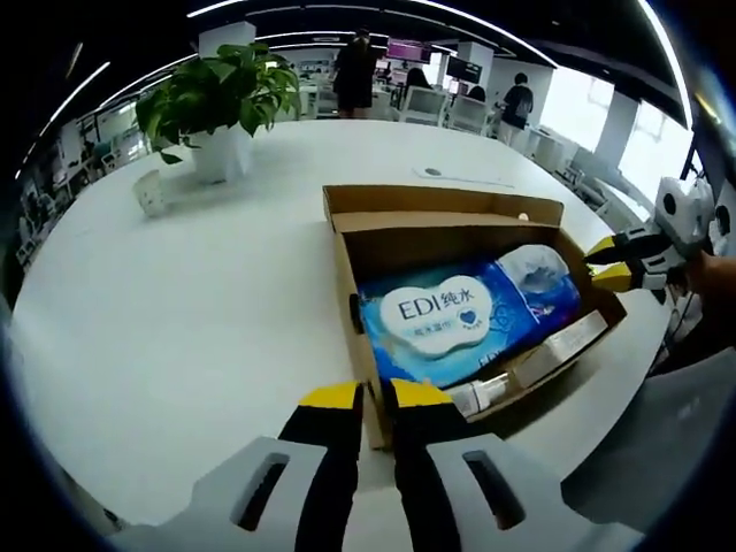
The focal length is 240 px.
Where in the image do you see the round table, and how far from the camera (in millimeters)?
(173, 322), 202 millimeters

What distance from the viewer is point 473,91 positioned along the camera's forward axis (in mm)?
2464

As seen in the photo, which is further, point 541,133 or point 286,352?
point 541,133

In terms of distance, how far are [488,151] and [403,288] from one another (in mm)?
862

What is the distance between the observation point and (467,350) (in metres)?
0.193

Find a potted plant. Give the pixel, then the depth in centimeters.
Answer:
(219, 98), 26.0 centimeters

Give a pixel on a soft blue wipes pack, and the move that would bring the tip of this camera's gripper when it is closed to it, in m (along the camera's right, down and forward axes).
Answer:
[460, 316], offset (0.079, -0.011, 0.085)

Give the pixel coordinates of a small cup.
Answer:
(150,193)

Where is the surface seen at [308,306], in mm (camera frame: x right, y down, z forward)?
(-71, 34, 246)

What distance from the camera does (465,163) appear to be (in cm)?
61.6

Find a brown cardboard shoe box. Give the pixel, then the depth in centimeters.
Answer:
[351, 288], 15.3 centimeters

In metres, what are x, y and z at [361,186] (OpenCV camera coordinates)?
(-0.021, -0.121, 0.323)

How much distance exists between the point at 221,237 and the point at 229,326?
16.0 cm

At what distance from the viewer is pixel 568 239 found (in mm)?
242

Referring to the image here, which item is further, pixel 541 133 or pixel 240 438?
pixel 541 133

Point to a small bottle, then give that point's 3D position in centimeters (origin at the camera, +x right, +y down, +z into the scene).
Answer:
(483, 395), at (8.7, 9.9, 16.7)

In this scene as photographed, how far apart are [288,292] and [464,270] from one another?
0.628ft

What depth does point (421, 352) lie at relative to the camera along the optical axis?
0.189m

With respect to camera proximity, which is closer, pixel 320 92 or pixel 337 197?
pixel 337 197

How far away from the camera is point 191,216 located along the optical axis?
1.098 ft

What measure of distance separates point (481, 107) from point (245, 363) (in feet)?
11.572

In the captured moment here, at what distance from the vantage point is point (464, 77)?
2623mm

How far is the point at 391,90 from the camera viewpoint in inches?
101.49
